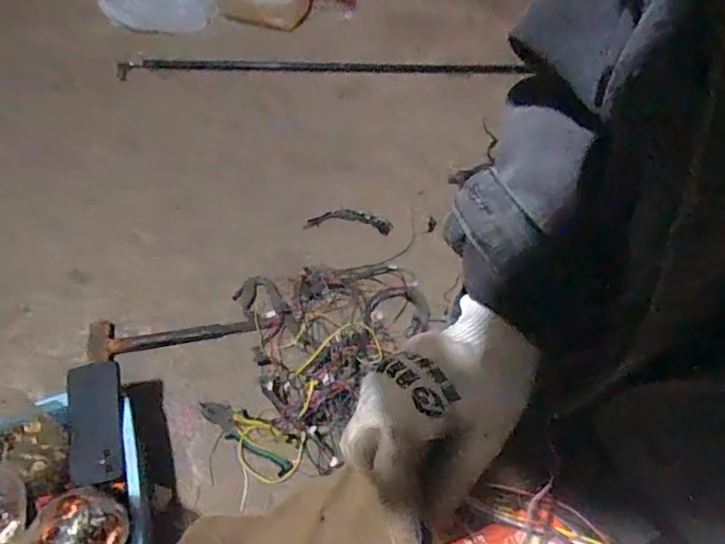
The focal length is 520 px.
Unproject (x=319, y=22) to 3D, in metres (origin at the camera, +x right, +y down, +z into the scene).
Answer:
(-0.132, -0.762, 1.599)

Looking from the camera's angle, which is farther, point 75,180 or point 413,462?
point 75,180

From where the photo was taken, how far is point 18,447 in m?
0.660

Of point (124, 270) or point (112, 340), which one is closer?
point (112, 340)

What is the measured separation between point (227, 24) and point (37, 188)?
2.161 feet

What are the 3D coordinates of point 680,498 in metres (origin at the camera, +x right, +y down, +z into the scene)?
(0.200, 0.143, 0.330)

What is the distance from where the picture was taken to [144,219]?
43.51 inches

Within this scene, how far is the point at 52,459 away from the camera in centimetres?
67.5

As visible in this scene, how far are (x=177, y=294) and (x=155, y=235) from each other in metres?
0.140

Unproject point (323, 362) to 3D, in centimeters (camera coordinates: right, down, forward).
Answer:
(-6.7, 15.8, 91.6)

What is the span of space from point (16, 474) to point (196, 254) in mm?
537

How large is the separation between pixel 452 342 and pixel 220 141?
1016 mm

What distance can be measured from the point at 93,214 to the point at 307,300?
1.565ft

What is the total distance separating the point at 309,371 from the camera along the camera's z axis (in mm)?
908

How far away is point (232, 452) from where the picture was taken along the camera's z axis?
83.4cm

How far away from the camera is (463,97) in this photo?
55.74 inches

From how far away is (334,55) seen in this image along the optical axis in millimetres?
1633

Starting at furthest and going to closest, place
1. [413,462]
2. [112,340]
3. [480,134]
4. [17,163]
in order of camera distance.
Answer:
[480,134], [17,163], [112,340], [413,462]

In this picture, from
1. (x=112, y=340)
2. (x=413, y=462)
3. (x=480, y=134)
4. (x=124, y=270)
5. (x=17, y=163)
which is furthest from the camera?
(x=480, y=134)

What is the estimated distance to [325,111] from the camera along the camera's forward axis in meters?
1.327

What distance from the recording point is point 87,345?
2.922ft

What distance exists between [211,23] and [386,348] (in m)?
0.993

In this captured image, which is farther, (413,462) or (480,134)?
(480,134)
